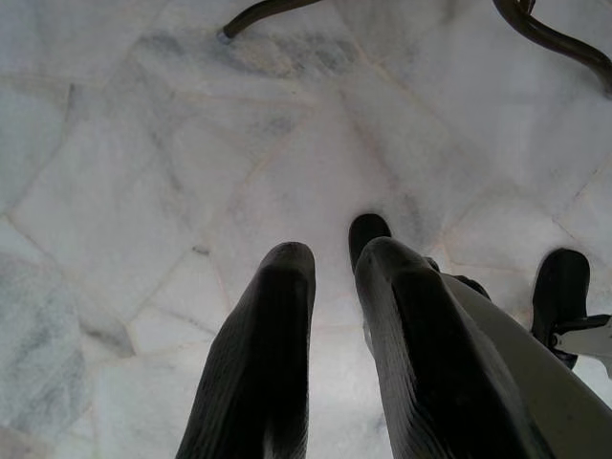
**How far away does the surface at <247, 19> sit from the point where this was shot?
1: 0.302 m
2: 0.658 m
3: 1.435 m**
2

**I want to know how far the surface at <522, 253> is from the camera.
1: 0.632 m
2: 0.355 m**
1

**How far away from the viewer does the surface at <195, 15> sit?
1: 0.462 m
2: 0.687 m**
2

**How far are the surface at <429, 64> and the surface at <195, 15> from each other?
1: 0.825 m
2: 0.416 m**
2

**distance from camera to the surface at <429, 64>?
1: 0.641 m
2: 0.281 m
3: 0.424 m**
1

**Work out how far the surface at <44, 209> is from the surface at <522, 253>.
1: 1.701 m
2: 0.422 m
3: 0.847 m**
3

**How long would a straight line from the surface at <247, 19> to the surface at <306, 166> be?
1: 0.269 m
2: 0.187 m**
1

